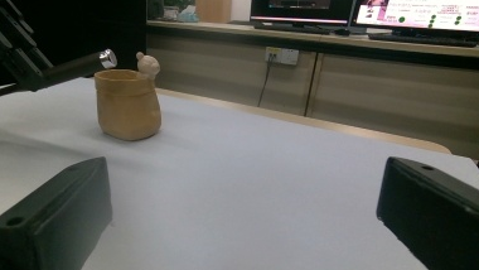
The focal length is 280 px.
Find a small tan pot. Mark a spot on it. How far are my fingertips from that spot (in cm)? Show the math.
Where the fingertips would meet: pixel (240, 163), depth ≈ 11.2 cm
Small tan pot: pixel (129, 112), depth ≈ 33.9 cm
Forward = object depth - fingertip depth = 33.9 - 11.2 = 22.7 cm
Right of the fingertips ≈ -12.0 cm
Down from the fingertips ≈ -4.9 cm
Total distance = √(forward² + right² + down²) = √(22.7² + (-12.0)² + (-4.9)²) = 26.1 cm
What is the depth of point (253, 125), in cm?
42.5
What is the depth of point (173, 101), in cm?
51.2
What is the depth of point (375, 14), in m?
1.456
